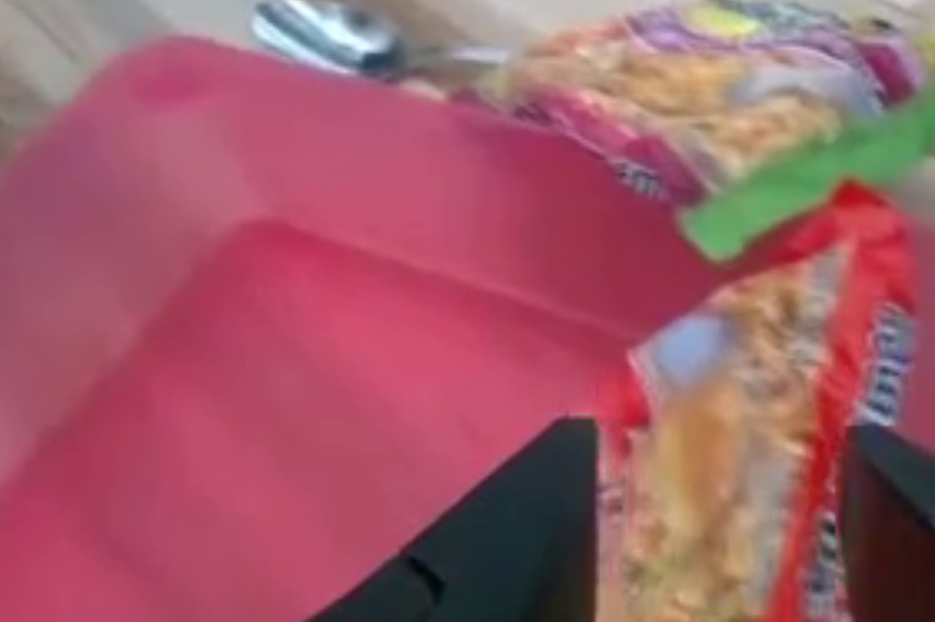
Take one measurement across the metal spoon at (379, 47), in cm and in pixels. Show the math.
True size: about 7.2 cm
Endpoints: (255, 16), (452, 65)
Apparent size = sqrt((452 - 255)^2 + (65 - 16)^2) = 203 px
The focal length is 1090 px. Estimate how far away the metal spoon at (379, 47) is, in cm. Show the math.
Depth = focal length * true size / apparent size = 1090 * 7.2 / 203 = 38.7 cm
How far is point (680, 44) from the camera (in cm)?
30.1
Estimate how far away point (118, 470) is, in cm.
30.4
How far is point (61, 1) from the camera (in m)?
0.461
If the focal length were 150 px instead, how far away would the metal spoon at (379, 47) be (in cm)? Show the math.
Depth = focal length * true size / apparent size = 150 * 7.2 / 203 = 5.3 cm
